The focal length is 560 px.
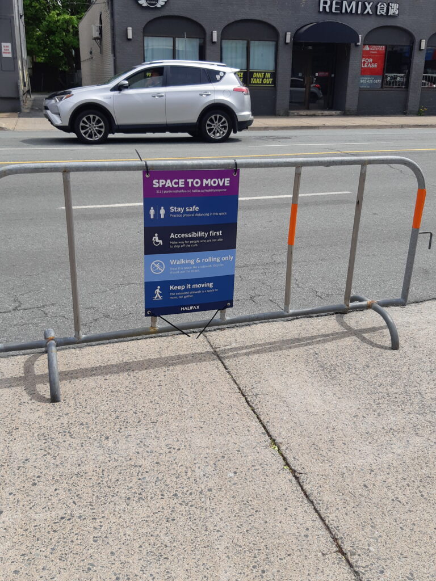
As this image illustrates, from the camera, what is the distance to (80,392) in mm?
3459

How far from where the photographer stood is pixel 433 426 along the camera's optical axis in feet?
10.5

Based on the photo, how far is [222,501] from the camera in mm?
2613

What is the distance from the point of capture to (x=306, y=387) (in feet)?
11.8

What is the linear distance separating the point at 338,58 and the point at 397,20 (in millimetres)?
2978

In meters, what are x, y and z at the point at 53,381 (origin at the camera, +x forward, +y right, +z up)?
(3.33, -0.98, -0.54)

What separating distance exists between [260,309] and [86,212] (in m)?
3.93

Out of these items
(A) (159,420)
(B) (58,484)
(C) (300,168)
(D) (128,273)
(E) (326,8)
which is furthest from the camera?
(E) (326,8)

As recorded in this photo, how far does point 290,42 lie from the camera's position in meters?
24.1

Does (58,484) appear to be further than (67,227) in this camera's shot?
No

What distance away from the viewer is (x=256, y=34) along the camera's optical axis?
23891 mm

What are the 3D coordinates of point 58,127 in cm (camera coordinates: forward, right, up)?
(1463, -415, 426)

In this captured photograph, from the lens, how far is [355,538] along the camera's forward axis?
95.9 inches

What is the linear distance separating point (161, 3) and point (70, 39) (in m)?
29.2

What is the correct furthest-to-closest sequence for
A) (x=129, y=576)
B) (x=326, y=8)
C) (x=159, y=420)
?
1. (x=326, y=8)
2. (x=159, y=420)
3. (x=129, y=576)

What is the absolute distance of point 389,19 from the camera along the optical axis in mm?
25172

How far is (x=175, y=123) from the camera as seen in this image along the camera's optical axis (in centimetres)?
1497

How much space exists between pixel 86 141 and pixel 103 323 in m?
11.3

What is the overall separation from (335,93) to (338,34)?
9.99 ft

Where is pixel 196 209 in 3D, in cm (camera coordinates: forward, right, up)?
(365, -14, 53)

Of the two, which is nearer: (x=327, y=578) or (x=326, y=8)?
(x=327, y=578)

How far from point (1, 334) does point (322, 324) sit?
2.48 metres
